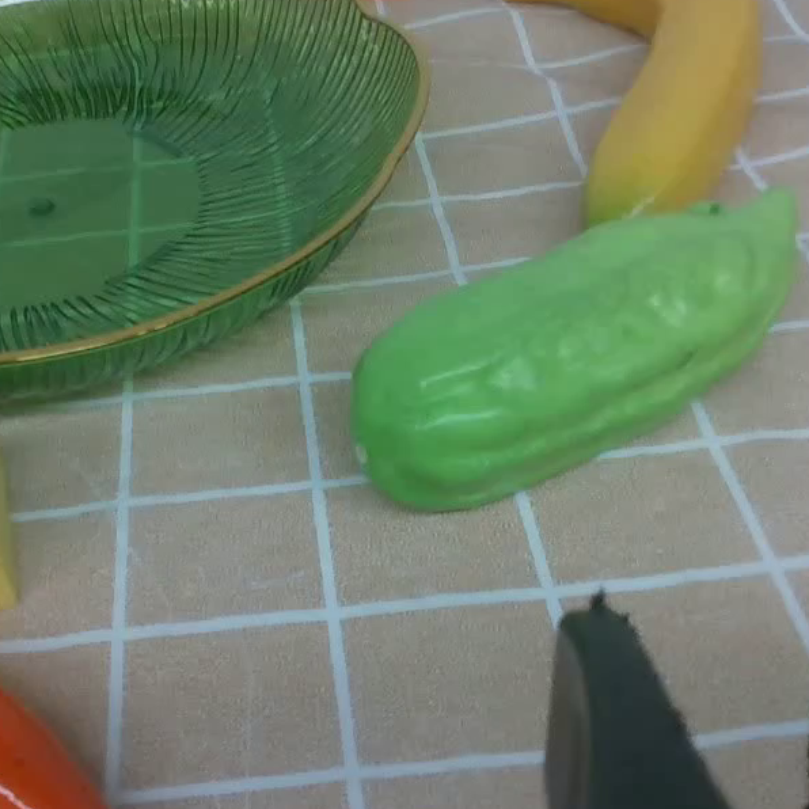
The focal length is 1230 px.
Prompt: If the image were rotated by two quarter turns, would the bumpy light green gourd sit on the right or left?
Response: Left.

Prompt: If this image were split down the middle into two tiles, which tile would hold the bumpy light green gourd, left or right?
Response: Right.

